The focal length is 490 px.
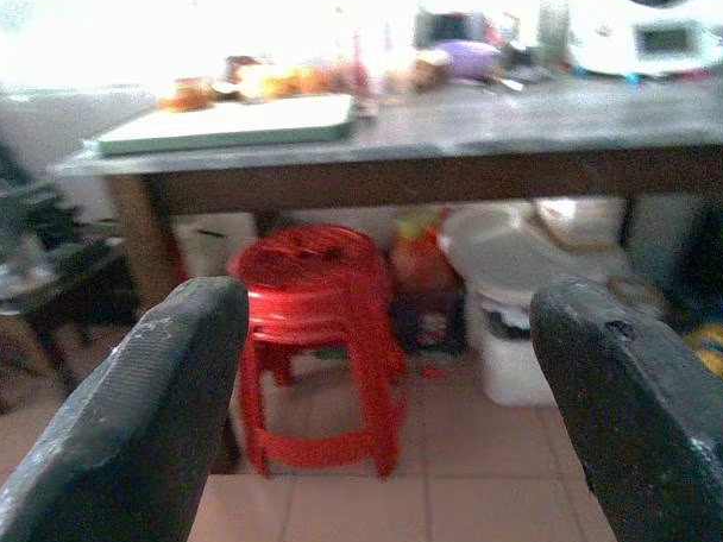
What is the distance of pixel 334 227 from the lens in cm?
98.7

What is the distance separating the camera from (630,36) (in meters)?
0.912

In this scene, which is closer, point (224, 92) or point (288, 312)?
point (288, 312)

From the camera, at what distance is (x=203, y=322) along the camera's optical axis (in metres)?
0.077

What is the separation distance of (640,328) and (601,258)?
1211 mm

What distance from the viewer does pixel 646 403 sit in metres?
0.063

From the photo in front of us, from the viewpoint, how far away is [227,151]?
0.652 m

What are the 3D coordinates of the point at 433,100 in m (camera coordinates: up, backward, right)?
(0.304, -0.861, 0.128)

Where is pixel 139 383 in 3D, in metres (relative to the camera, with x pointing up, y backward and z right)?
(-0.015, -0.063, -0.029)

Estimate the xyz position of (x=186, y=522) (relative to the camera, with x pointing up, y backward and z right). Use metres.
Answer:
(-0.037, -0.072, -0.026)

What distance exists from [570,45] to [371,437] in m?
0.948

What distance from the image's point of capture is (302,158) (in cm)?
63.4

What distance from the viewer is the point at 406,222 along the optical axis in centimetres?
121.0

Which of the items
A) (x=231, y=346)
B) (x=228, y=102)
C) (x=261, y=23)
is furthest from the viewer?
(x=261, y=23)

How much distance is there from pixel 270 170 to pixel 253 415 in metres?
0.526

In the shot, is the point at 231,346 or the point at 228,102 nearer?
the point at 231,346

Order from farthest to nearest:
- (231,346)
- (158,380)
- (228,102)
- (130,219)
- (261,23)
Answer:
1. (261,23)
2. (228,102)
3. (130,219)
4. (231,346)
5. (158,380)

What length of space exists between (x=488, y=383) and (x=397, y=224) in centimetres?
44.1

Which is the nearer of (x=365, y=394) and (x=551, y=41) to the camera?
(x=365, y=394)

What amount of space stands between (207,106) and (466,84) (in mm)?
505

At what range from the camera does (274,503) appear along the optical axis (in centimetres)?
97.0

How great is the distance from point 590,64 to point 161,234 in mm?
876

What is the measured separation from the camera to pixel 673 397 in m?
0.060
